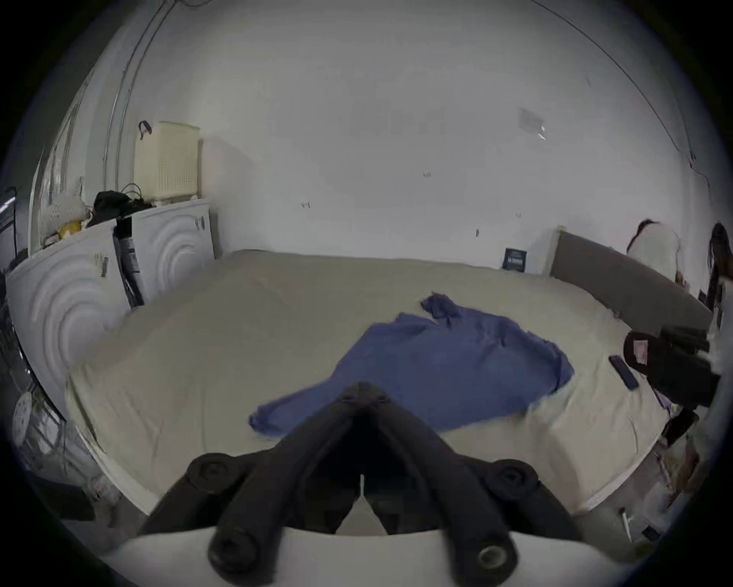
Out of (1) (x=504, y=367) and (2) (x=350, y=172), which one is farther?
(2) (x=350, y=172)

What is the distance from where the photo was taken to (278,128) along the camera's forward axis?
0.904m

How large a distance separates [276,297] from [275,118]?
104.8 centimetres

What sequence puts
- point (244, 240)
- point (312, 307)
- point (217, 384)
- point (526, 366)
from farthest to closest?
point (244, 240) > point (312, 307) > point (526, 366) > point (217, 384)

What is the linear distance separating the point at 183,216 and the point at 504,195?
1746 mm

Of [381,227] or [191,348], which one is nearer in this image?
[191,348]

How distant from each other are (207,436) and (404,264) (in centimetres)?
99.4

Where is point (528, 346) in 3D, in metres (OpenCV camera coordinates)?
(0.372, 0.118, 0.400)

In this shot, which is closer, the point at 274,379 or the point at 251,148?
the point at 274,379

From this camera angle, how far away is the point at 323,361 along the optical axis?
0.399m

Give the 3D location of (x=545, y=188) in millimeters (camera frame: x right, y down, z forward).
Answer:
(1130, -671, 955)

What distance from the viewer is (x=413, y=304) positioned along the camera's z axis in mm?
637

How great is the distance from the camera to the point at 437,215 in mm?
1094

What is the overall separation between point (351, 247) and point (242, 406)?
1.013 m

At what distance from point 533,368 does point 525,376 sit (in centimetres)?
3.8

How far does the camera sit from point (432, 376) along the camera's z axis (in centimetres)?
36.0

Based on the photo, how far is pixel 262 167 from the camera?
1001 millimetres

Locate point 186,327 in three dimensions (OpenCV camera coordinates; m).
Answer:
(-0.475, 0.086, 0.439)

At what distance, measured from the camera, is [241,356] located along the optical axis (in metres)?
0.383

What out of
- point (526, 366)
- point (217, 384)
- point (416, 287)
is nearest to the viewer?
point (217, 384)

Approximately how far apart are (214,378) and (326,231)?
0.976 meters

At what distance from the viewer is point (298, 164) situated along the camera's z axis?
100.1 cm

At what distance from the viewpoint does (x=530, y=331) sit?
513 mm
